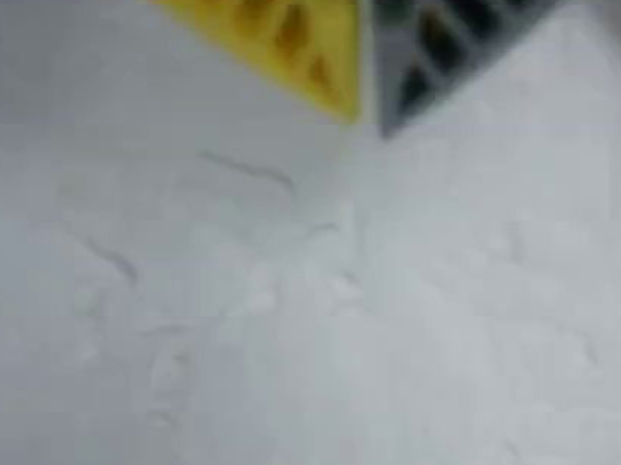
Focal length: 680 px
How far back from the lens is the surface at (485,201)? Answer in a sentence.
Answer:
Judging by eye, the surface at (485,201) is 13.2 cm from the camera.
Distance from the surface at (485,201) to the surface at (111,227)? Answer in a sentence.
Answer:
Taking depth into account, the surface at (111,227) and the surface at (485,201) are 7.1 cm apart.
What's the camera's distance to the surface at (111,227)? Answer in a sentence.
Answer:
The camera sees the surface at (111,227) at a depth of 12.9 cm.
Camera distance of the surface at (129,339)? Answer in a sentence.
Answer:
Judging by eye, the surface at (129,339) is 13.0 cm from the camera.
Determine whether the surface at (203,252) is located at a distance greater than 20 cm from the camera. Reply YES or NO.
Answer:
NO.
distance from camera to the surface at (167,320)? Answer in a sentence.
Answer:
The depth of the surface at (167,320) is 13.0 cm.
Estimate depth: the surface at (224,248). Answer in a sentence.
Answer:
The surface at (224,248) has a depth from the camera of 13.0 cm.
How far away does the surface at (507,308) sit from the point where this was shot? Answer in a sentence.
Answer:
Judging by eye, the surface at (507,308) is 13.2 cm from the camera.
